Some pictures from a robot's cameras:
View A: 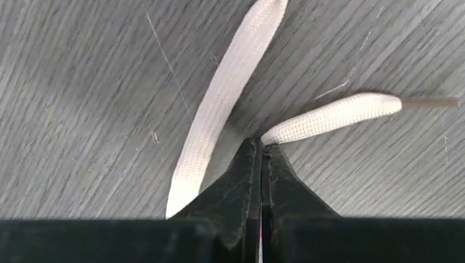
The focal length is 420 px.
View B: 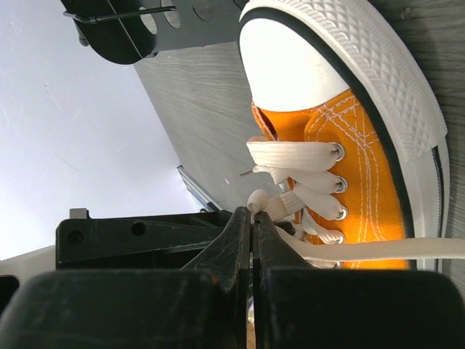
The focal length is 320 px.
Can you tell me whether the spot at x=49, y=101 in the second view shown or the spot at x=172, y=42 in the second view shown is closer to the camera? The spot at x=172, y=42 in the second view shown
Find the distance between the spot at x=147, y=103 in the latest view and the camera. Roughly 77.1 centimetres
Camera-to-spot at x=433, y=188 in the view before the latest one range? Roughly 15.1 centimetres
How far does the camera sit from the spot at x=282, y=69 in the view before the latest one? Roughly 13.5 centimetres
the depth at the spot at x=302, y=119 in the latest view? Roughly 13.0 centimetres
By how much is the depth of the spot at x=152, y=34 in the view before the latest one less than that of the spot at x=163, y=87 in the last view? 38.4 centimetres
